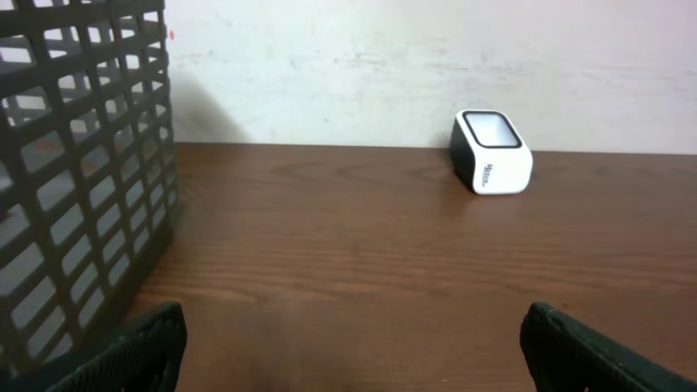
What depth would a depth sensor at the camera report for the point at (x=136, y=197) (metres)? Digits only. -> 0.284
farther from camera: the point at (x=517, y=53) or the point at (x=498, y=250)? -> point at (x=517, y=53)
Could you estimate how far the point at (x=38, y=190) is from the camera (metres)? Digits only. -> 0.177
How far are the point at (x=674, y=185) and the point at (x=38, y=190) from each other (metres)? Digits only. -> 0.803
